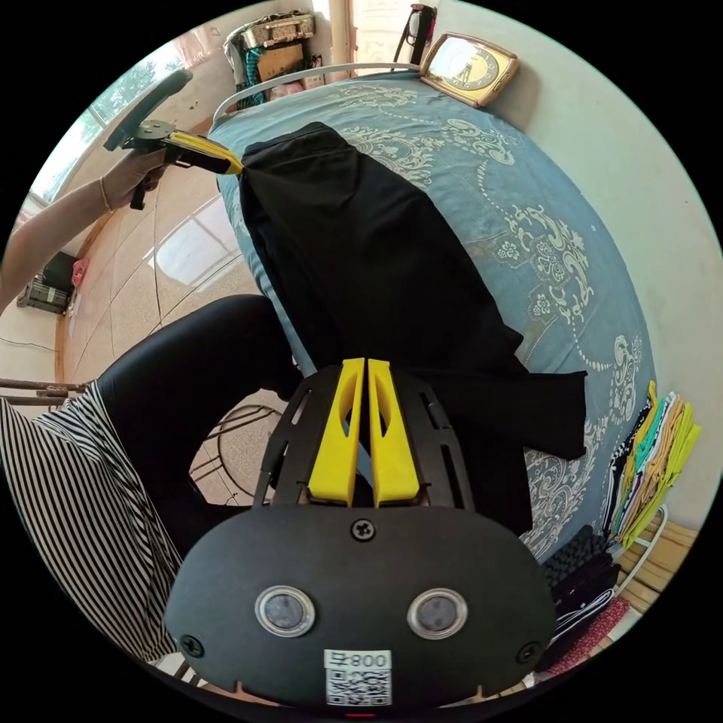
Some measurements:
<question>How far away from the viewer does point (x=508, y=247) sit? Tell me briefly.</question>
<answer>Point (x=508, y=247) lies at roughly 32.6 cm from the camera.</answer>
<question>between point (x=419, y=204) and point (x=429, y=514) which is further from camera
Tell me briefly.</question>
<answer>Out of point (x=419, y=204) and point (x=429, y=514), the one further from the camera is point (x=419, y=204).</answer>
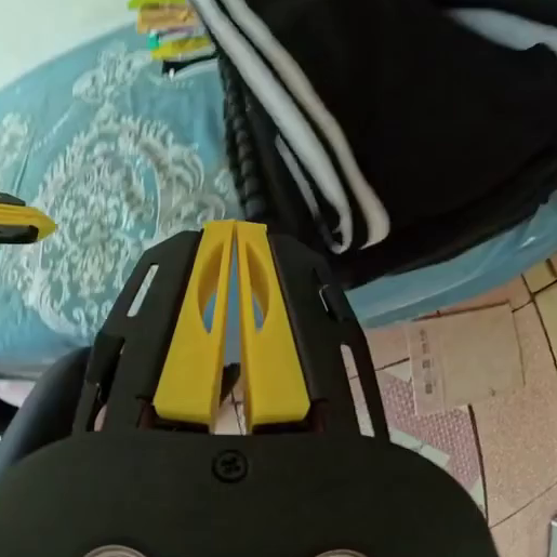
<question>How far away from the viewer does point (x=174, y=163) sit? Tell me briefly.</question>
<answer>Point (x=174, y=163) lies at roughly 50.0 cm from the camera.</answer>
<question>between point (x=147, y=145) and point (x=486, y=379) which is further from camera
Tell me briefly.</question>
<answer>Out of point (x=147, y=145) and point (x=486, y=379), the one further from the camera is point (x=486, y=379).</answer>
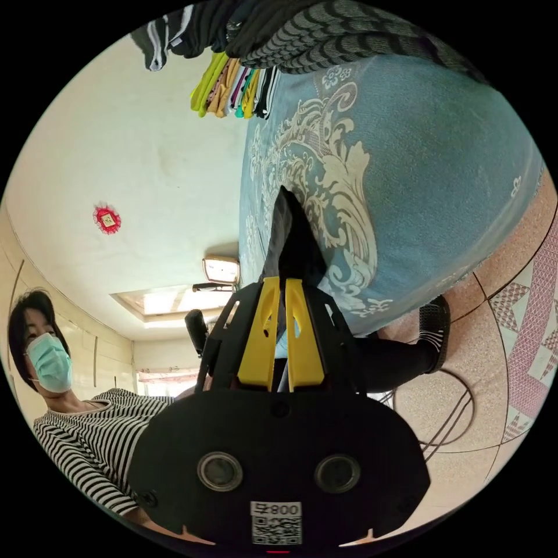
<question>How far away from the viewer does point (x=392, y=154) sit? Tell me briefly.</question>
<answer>Point (x=392, y=154) lies at roughly 8.4 cm from the camera.</answer>
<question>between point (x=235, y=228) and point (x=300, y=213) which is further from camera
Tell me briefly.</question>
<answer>Out of point (x=235, y=228) and point (x=300, y=213), the one further from the camera is point (x=235, y=228).</answer>
